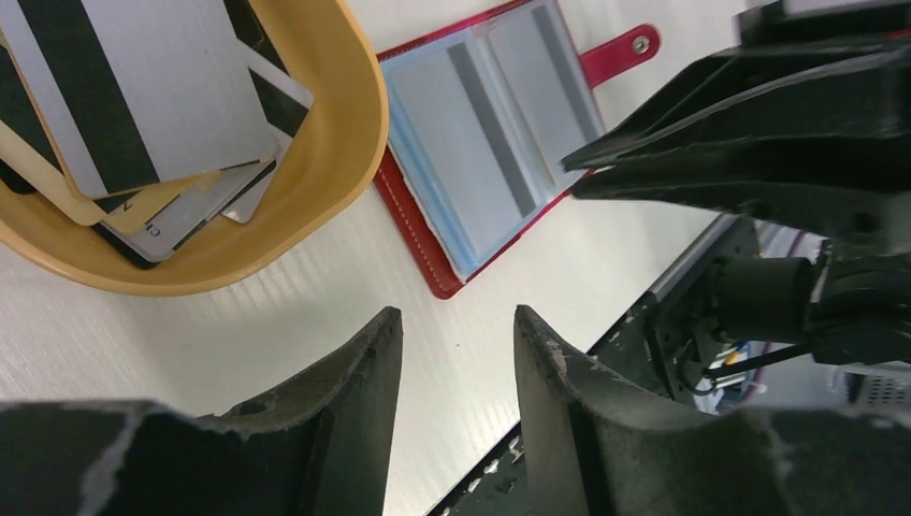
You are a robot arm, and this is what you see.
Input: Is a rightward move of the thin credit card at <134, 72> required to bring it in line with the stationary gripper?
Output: yes
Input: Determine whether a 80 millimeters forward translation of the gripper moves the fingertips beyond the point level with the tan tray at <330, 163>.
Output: yes
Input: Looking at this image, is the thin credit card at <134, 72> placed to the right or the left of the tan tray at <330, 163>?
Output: left
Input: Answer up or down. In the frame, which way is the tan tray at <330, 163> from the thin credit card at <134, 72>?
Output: down
